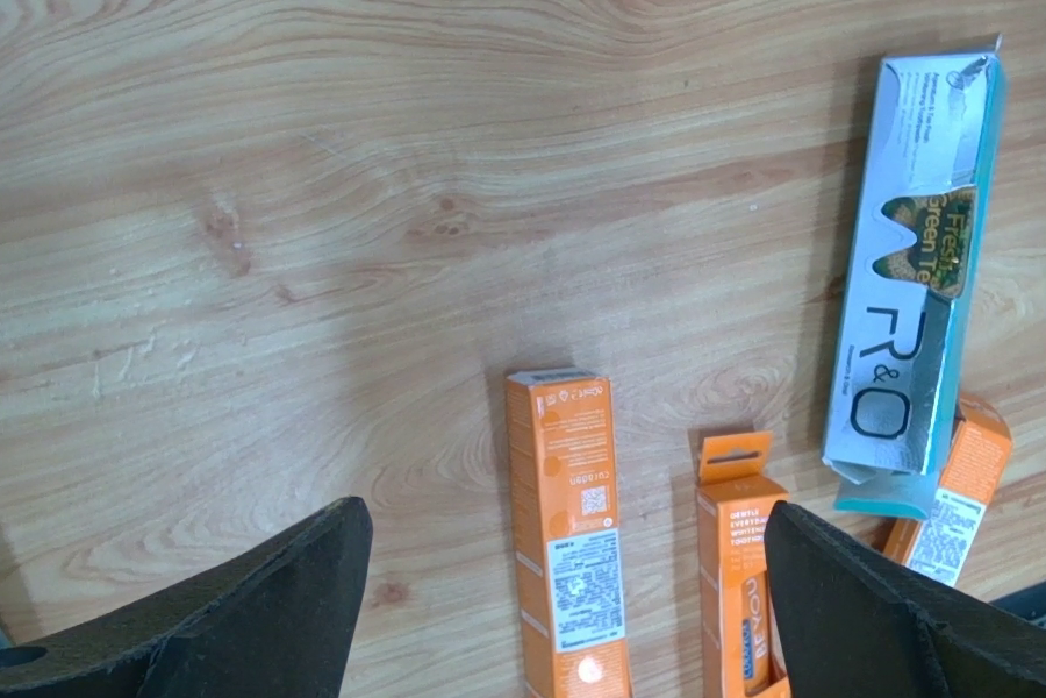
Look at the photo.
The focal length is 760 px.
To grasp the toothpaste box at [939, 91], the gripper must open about 2.2 in.
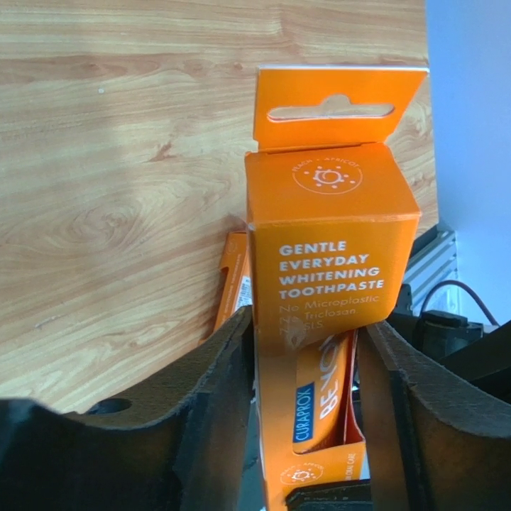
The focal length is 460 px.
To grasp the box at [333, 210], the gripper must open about 1.5 in.
